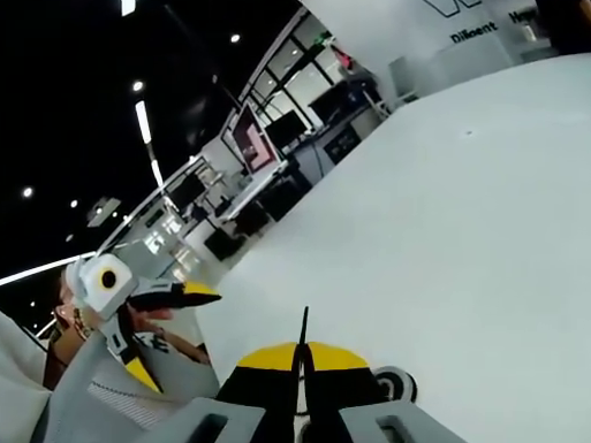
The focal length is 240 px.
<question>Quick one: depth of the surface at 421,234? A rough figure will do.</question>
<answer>Roughly 0.26 m</answer>
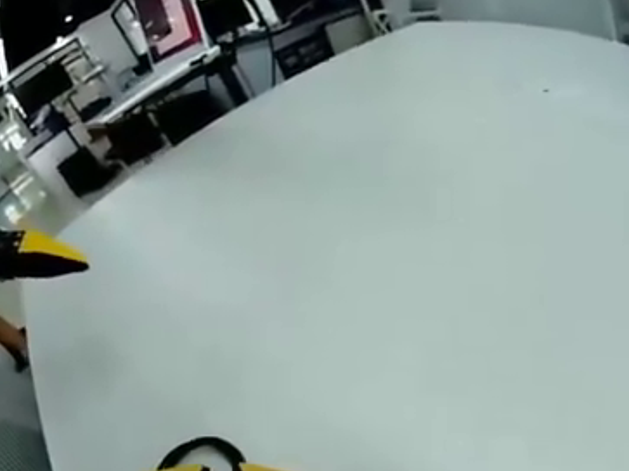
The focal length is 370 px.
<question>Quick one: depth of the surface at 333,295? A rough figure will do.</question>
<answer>Roughly 0.21 m</answer>
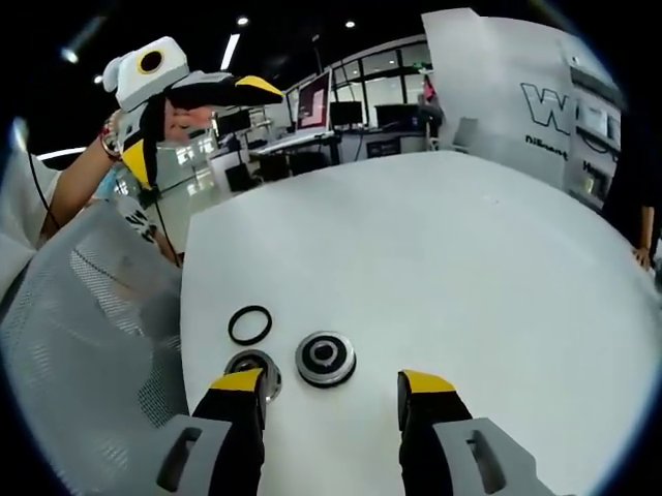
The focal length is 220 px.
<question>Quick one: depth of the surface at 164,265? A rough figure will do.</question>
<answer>Roughly 0.27 m</answer>
